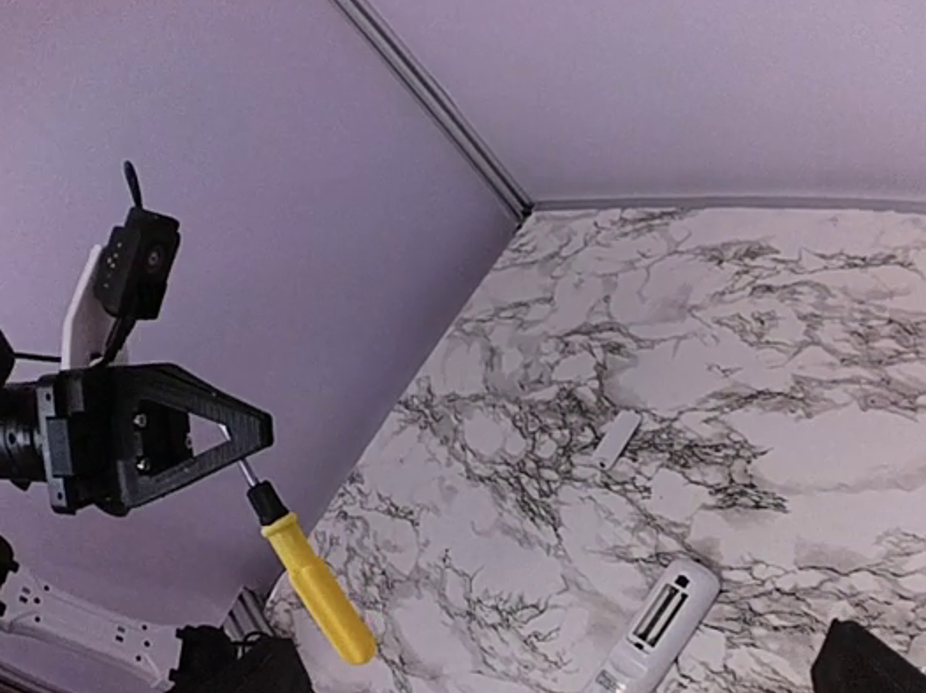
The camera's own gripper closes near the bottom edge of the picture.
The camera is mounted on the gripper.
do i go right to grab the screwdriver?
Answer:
no
